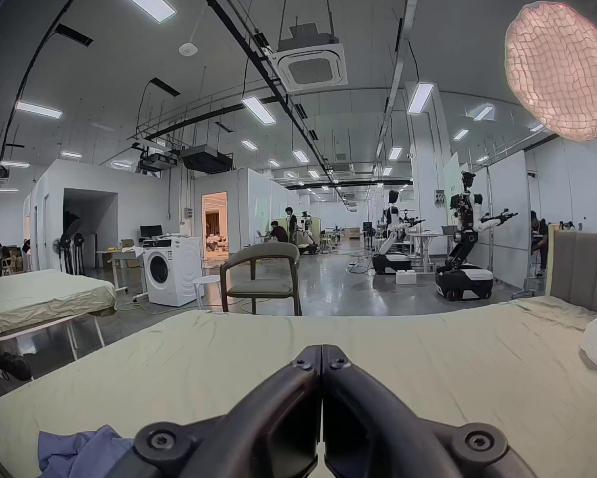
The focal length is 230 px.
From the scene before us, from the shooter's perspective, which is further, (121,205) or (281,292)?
(121,205)

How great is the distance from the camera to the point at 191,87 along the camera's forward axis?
5146 millimetres

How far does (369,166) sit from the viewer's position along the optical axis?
7.799 meters

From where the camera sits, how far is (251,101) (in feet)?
12.801

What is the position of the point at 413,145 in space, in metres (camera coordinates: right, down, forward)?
(3.143, -2.650, 5.515)

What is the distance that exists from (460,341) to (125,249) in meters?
3.514

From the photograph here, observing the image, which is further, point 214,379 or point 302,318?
point 302,318

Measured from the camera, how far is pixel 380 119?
6558mm

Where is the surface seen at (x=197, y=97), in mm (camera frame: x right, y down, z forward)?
(-3047, -4153, 5565)

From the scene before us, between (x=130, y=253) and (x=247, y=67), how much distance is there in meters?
4.732

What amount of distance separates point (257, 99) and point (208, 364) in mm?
4492

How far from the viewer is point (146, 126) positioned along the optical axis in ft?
20.737

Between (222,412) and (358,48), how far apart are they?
601.5cm

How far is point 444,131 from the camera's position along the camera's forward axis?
16.313 feet

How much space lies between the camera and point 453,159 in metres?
3.248

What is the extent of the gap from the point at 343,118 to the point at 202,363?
25.366 feet

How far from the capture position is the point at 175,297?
2485 mm

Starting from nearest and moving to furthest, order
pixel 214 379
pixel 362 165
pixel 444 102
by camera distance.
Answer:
pixel 214 379, pixel 444 102, pixel 362 165

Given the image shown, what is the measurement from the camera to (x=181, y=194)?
7111 mm

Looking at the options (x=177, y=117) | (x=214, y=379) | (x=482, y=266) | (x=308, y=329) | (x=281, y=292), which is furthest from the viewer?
(x=177, y=117)

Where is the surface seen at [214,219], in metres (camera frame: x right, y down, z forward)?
(-2.907, -0.673, 7.543)

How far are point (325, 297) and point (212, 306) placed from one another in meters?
1.468
